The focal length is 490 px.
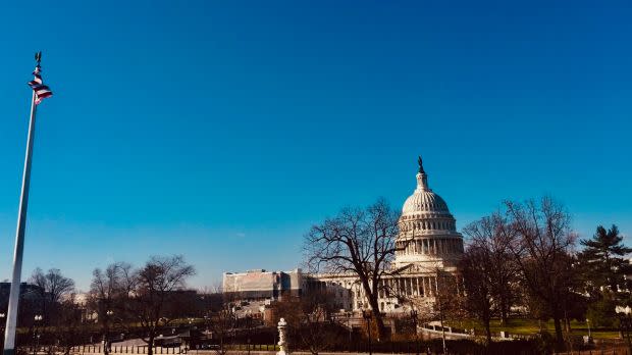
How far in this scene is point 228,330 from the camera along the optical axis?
58.6 meters

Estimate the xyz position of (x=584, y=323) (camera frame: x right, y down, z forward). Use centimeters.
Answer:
(3149, 1715, 5703)

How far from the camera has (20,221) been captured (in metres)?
17.7

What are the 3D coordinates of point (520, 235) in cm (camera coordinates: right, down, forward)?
(1848, 521, 4400)

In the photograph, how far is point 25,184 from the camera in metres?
18.1

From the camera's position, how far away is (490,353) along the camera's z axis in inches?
1200

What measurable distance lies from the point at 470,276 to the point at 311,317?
90.1 ft

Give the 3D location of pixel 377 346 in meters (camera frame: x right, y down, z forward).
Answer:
(4.52, 12.37, 35.69)

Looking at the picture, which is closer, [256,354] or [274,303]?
[256,354]

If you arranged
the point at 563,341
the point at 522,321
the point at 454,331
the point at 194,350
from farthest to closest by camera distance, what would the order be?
1. the point at 522,321
2. the point at 454,331
3. the point at 194,350
4. the point at 563,341

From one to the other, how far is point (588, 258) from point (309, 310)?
1524 inches

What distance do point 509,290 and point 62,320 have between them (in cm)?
5347

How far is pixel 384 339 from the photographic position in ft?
125

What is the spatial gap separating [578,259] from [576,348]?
2639cm

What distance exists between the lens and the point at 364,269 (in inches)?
1676

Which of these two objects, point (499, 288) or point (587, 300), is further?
point (587, 300)

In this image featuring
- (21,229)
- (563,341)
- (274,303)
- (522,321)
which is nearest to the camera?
(21,229)

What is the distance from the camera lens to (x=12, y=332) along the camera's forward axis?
16.4 m

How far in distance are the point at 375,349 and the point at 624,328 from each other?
81.9 feet

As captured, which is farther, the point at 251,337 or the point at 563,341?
the point at 251,337

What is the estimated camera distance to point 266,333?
186 ft

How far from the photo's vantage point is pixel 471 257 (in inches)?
2312

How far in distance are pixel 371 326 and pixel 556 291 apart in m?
15.7
